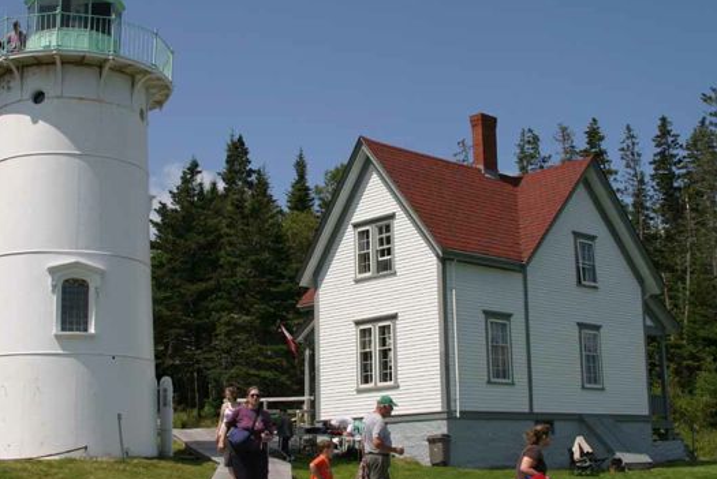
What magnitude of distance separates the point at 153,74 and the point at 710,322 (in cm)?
4553

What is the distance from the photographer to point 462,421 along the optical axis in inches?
1003

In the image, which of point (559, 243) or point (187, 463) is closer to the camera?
point (187, 463)

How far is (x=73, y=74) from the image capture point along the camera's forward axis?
25034mm

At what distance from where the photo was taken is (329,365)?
93.4 ft

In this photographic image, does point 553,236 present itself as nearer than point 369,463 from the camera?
No

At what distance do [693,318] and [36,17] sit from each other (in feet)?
152

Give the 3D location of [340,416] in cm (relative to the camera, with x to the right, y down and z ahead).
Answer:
(-46, 461, 2783)

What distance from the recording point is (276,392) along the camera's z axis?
47530 millimetres

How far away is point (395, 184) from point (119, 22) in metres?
7.89

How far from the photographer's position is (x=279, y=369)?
47732 millimetres

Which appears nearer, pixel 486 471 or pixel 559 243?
pixel 486 471

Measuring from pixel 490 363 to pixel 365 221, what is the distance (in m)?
4.95

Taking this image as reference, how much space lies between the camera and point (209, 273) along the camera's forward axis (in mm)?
51307

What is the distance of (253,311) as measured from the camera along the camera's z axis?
4836 centimetres

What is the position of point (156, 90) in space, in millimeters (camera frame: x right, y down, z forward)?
(-5172, -3809, 27210)

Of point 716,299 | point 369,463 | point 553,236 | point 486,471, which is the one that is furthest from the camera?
point 716,299

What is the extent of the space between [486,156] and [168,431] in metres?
12.4

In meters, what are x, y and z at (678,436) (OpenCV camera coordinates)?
(9.59, 5.90, 32.28)

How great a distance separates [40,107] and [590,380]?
16.2m

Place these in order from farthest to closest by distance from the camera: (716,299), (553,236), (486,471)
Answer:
(716,299) > (553,236) > (486,471)

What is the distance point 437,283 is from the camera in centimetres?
2597

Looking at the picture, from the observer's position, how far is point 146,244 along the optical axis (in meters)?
26.0
